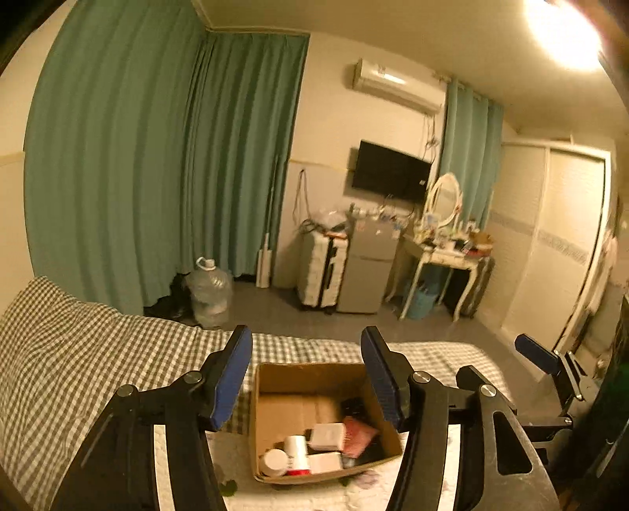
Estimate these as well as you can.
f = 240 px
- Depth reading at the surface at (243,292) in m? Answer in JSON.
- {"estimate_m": 2.1}
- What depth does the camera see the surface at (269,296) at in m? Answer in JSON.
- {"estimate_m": 2.1}
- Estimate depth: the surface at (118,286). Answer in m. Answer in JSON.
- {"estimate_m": 1.1}
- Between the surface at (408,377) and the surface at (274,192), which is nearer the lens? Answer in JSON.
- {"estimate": "surface at (408,377)"}
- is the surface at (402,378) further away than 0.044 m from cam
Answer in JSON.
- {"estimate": true}
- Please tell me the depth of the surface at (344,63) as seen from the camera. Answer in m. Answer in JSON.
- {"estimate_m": 1.5}
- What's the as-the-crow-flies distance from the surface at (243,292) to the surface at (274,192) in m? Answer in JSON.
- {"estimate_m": 0.9}
